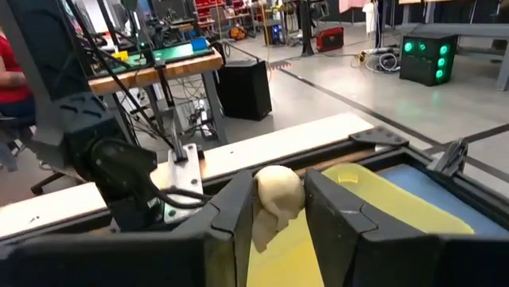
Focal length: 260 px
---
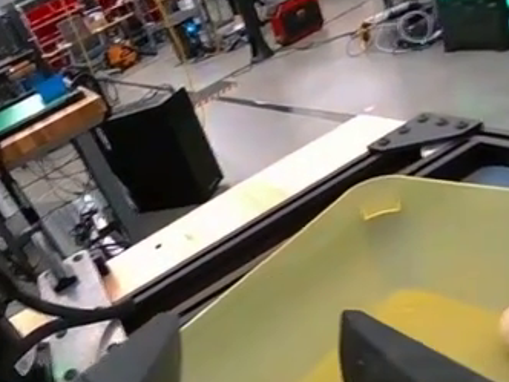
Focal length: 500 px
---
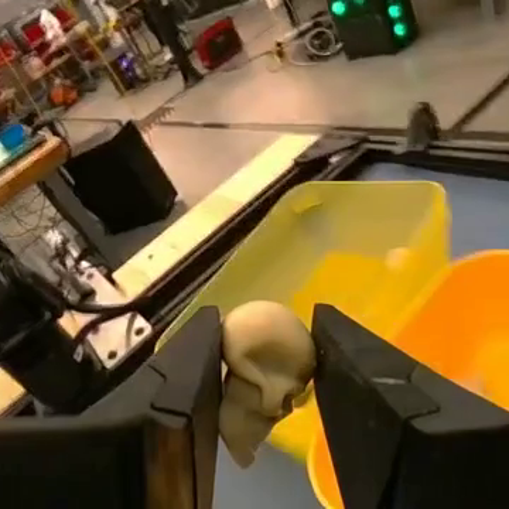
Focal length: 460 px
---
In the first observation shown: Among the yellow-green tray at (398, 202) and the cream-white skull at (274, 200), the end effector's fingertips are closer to the cream-white skull.
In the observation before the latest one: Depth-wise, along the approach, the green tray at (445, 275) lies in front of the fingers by fifteen centimetres.
